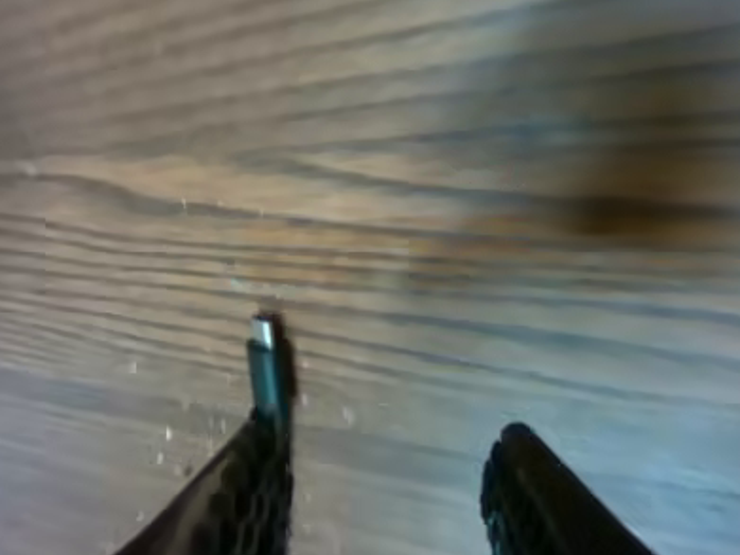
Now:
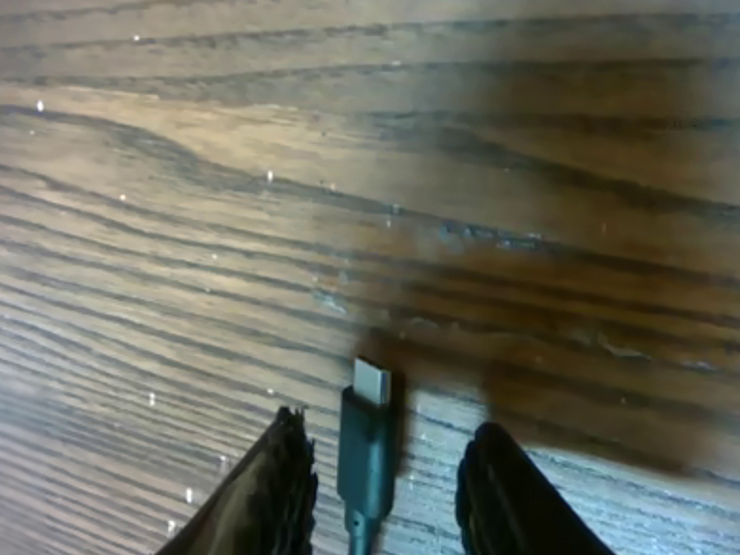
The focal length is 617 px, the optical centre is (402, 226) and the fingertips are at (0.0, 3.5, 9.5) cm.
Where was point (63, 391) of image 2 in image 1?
[72, 371]
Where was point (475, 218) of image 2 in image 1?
[309, 214]
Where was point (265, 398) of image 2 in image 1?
[204, 355]
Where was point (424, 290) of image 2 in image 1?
[288, 266]
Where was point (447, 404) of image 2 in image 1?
[315, 341]
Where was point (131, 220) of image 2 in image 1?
[101, 243]
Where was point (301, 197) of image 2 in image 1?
[205, 214]
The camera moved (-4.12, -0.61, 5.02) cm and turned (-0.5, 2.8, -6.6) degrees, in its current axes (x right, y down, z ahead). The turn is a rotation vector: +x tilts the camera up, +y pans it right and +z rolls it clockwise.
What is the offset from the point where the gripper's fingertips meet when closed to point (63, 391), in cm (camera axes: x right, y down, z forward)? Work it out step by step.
In image 1: (72, 371)
Lens distortion: small
With the camera's turn undone = (72, 371) rotated by (0.5, -2.8, 6.6) degrees = (18, 328)
Parallax in y = 328 - 391 = -63 px
Pixels from centre = 328 - 226 = 102 px
Depth = (focal length × move down - pixels from centre × move ahead) / parallax = (617 × (-0.61) - 102 × 5.02) / (-63) = (-376.37 - 512.04) / (-63) = -888.41 / (-63) = 14.1 cm
Right of the camera = (x - centre x) × depth / focal length = (63 - 402) × 14.1 / 617 = -7.7 cm
Down from the camera = (y - centre y) × depth / focal length = (391 - 226) × 14.1 / 617 = 3.8 cm
Offset = (right, down, depth) - fingertips = (-7.7, 3.8, 14.1) - (0.0, 3.5, 9.5) = (-7.7, 0.3, 4.6) cm
Would the fingertips close on that exact spot? no
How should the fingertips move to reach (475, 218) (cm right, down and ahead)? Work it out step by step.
In image 1: (309, 214)
Lens distortion: small
With the camera's turn undone = (309, 214) rotated by (0.5, -2.8, 6.6) degrees = (280, 196)
Parallax in x = 280 - 475 = -195 px
Pixels from centre = 280 - 402 = -122 px
Depth = (focal length × move right - pixels from centre × move ahead) / parallax = (617 × (-4.12) - (-122) × 5.02) / (-195) = (-2542.04 - (-612.44)) / (-195) = -1929.6 / (-195) = 9.9 cm
Right of the camera = (x - centre x) × depth / focal length = (475 - 402) × 9.9 / 617 = 1.2 cm
Down from the camera = (y - centre y) × depth / focal length = (218 - 226) × 9.9 / 617 = -0.1 cm
Offset = (right, down, depth) - fingertips = (1.2, -0.1, 9.9) - (0.0, 3.5, 9.5) = (1.2, -3.6, 0.4) cm
Would the fingertips close on that exact spot? no
